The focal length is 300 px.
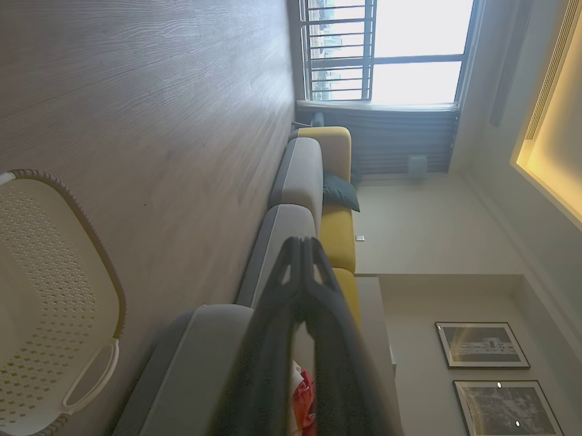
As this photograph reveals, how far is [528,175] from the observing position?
9.710ft

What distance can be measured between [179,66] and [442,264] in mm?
2713

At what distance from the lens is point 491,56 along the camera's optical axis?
3328 mm

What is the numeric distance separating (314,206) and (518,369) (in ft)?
7.548

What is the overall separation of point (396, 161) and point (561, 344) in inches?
103.50

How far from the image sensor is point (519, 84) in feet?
10.112

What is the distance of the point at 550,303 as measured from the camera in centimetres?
247.4

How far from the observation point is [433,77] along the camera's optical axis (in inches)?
150.90

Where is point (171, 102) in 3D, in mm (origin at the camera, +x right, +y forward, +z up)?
(-367, 915, 359)

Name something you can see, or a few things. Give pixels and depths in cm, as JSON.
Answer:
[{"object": "basket", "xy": [45, 254], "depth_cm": 45.6}]

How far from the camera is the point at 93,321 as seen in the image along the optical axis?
0.489 meters

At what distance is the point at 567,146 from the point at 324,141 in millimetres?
2371

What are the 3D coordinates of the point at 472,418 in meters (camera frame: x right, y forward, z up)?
(1.389, 2.165, -1.543)

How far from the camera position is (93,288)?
0.485 m

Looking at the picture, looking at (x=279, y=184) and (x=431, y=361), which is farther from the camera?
(x=431, y=361)

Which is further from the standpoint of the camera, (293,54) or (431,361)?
(293,54)

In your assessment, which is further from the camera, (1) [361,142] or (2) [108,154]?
(1) [361,142]

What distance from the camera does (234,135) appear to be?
1468 millimetres
